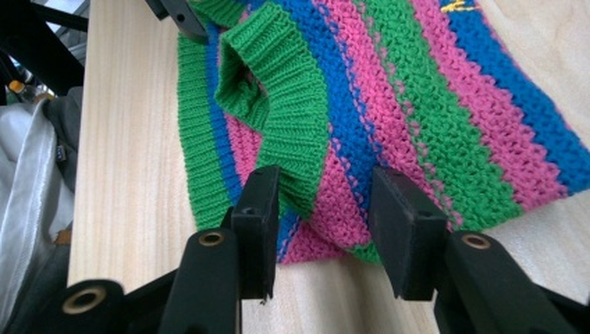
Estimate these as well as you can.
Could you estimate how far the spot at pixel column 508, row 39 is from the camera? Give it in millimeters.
Maybe 133 millimeters.
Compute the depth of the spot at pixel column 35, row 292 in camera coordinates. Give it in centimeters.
Roughly 23.4 centimeters.
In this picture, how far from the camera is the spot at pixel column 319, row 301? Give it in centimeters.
It's about 11.4 centimeters away.
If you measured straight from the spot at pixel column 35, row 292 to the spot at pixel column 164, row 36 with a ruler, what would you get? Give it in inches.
Estimated: 8.7 inches.
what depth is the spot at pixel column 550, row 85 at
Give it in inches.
The spot at pixel column 550, row 85 sits about 4.8 inches away.
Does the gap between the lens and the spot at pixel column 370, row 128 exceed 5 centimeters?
yes
